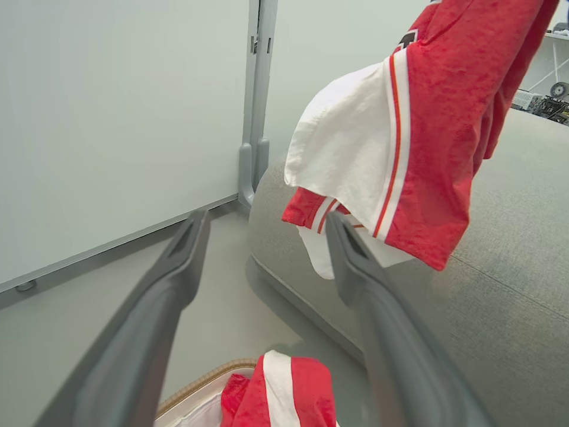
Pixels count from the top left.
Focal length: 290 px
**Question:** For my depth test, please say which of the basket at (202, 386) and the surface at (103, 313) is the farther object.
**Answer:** The surface at (103, 313).

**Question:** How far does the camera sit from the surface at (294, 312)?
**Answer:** Approx. 64.6 cm.

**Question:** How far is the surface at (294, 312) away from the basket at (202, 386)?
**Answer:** Approx. 30.8 cm.

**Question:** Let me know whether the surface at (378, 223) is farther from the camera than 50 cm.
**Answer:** No.

